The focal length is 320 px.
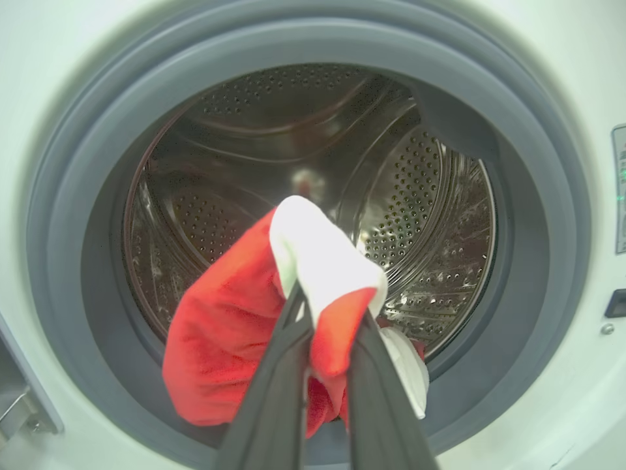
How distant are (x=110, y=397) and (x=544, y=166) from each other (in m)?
0.276

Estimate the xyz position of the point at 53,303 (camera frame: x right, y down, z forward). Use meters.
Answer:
(-0.134, 0.035, 0.165)

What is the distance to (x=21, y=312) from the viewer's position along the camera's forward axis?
16.7cm

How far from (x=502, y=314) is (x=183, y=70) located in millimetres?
249

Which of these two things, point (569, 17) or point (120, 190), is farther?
point (120, 190)

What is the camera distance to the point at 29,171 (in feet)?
0.445

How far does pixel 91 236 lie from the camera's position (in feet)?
0.534

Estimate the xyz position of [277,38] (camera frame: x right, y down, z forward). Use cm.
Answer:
(-1.3, -7.3, 11.5)

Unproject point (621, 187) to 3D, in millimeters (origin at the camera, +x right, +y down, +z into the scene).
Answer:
(157, -24, 149)

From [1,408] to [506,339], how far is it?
329mm

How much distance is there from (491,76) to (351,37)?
60 mm

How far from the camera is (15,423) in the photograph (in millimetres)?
191

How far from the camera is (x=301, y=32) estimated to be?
0.115m

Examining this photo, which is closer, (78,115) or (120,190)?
(78,115)

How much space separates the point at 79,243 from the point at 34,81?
0.240ft

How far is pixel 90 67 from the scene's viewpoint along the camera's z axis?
0.120 meters

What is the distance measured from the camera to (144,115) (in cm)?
12.6

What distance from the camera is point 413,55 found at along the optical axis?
11.8 cm

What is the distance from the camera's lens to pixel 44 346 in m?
0.178

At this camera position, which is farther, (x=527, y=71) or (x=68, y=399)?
(x=68, y=399)

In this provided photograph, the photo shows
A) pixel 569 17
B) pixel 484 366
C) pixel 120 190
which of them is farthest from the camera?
pixel 484 366

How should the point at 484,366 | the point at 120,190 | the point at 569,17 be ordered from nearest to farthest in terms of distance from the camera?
the point at 569,17 < the point at 120,190 < the point at 484,366

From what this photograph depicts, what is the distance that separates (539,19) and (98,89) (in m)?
0.175
